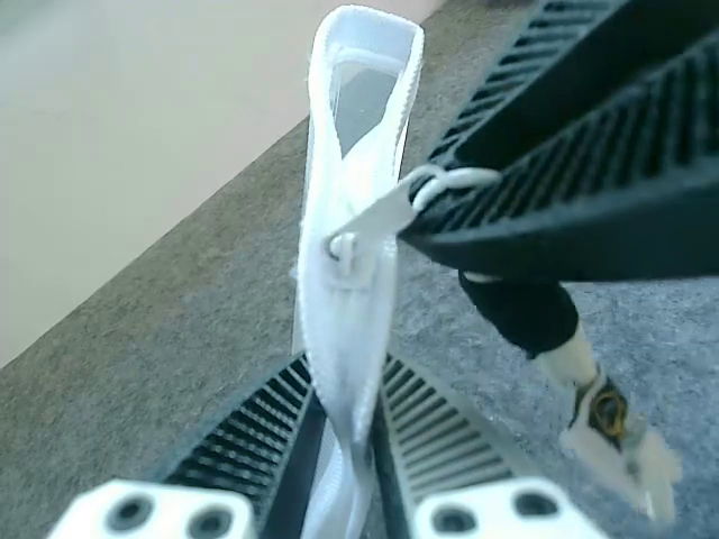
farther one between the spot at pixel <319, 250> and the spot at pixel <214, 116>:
the spot at pixel <214, 116>
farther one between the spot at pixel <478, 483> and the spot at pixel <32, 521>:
the spot at pixel <32, 521>
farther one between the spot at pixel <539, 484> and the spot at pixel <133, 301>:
the spot at pixel <133, 301>
